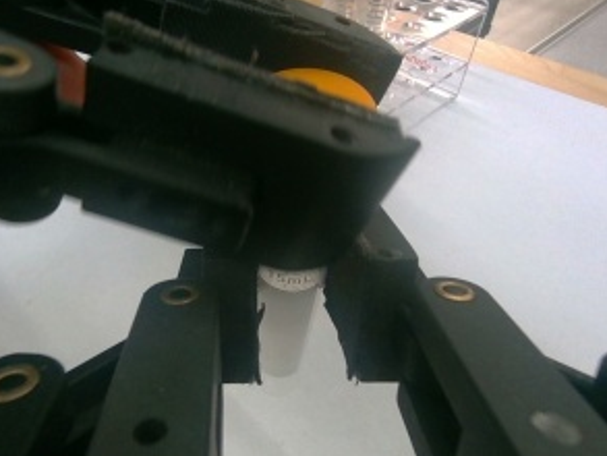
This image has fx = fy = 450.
How far into the scene is point x=177, y=322, counting from the camera? Report lengths in centimetres. Use a full sentence.
Answer: Looking through the camera, point x=177, y=322 is about 7.3 centimeters away.
Estimate the real-world distance between point x=465, y=247 and point x=278, y=208. Report lengths in centimetres. Use a full sentence.
Answer: Point x=465, y=247 and point x=278, y=208 sit about 22.5 centimeters from each other.
Estimate the camera's range to point x=583, y=353. Report lengths in centimetres. Use a full sentence.
Answer: In camera coordinates, point x=583, y=353 has a depth of 21.6 centimeters.
Can you tell how far point x=373, y=448 is from the camera? Report lengths in centimetres. Use a full sentence.
Answer: Point x=373, y=448 appears at a camera distance of 17.9 centimeters.
Out of point x=465, y=247 and point x=278, y=208, which one is the farther away? Use a full sentence.
Answer: Of point x=465, y=247 and point x=278, y=208, the more remote from the camera is point x=465, y=247.
I want to know how far point x=83, y=326 is from the camera. Report lengths in centimetres. Use a full sentence.
Answer: From the look of it, point x=83, y=326 is 20.5 centimeters from the camera.
How far are point x=83, y=326 and point x=373, y=448 from each other? Report lengths in centimetres. Use a full sentence.
Answer: Point x=83, y=326 and point x=373, y=448 sit about 14.0 centimeters from each other.
